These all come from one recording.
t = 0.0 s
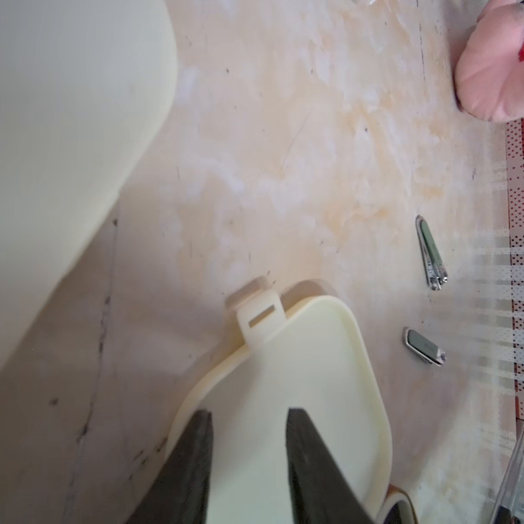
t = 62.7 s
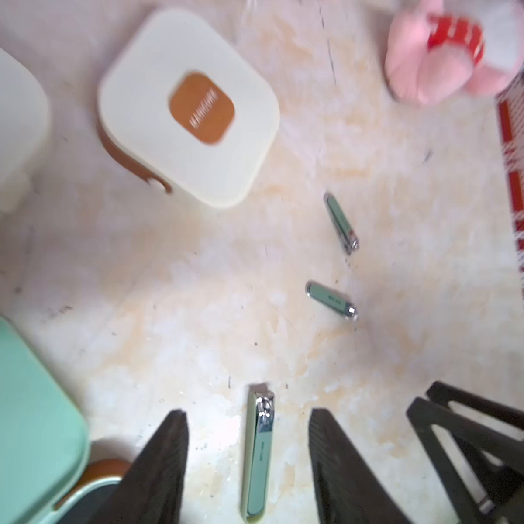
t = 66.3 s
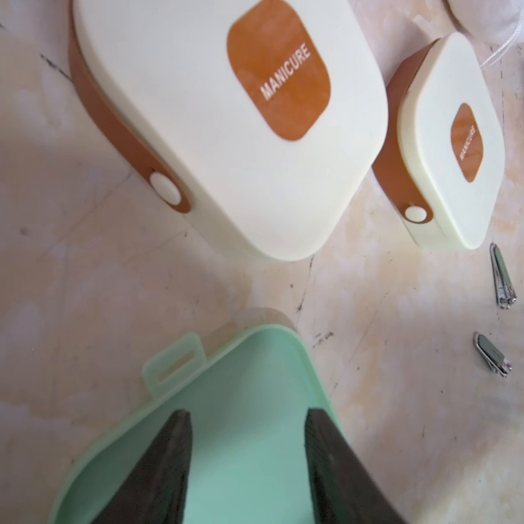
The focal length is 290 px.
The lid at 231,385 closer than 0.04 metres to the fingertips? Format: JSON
{"value": true}
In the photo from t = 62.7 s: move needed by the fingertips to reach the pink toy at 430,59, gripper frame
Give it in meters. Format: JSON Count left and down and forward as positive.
{"left_m": -0.175, "down_m": -0.120, "forward_m": 0.263}
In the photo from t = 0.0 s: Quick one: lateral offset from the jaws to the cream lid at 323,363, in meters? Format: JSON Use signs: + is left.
{"left_m": -0.037}
